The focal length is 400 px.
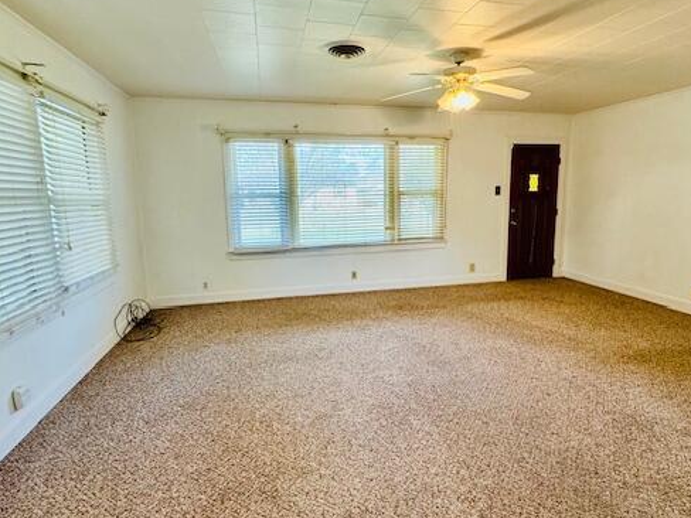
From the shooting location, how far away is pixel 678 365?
299 centimetres

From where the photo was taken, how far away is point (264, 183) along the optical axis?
484 centimetres

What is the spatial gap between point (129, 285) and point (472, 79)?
388 centimetres

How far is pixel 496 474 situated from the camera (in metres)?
1.91

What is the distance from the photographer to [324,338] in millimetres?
3739

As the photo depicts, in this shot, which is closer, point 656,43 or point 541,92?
point 656,43

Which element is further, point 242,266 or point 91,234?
point 242,266

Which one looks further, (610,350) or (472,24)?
(610,350)

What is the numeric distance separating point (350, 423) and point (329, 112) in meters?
3.77

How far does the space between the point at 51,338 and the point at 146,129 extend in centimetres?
270

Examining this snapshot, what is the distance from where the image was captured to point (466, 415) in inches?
95.7

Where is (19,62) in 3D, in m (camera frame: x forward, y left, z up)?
(2.48, 1.98, 1.20)

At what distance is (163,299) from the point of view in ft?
15.9

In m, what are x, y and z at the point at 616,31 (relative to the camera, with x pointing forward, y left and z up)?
(2.60, -1.84, 1.54)

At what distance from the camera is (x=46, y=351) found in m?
2.68

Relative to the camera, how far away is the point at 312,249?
5094mm

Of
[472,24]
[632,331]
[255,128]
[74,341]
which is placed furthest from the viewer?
[255,128]

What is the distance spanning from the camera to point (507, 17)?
2.41m

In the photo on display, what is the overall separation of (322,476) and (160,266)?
12.0 ft

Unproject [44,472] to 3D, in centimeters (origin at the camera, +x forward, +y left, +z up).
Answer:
(208, 150, -106)

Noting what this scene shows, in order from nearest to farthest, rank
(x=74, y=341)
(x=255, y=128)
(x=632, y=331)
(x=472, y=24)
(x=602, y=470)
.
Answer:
(x=602, y=470)
(x=472, y=24)
(x=74, y=341)
(x=632, y=331)
(x=255, y=128)

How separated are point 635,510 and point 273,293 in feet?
13.5

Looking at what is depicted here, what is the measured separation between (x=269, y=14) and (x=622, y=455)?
316 centimetres
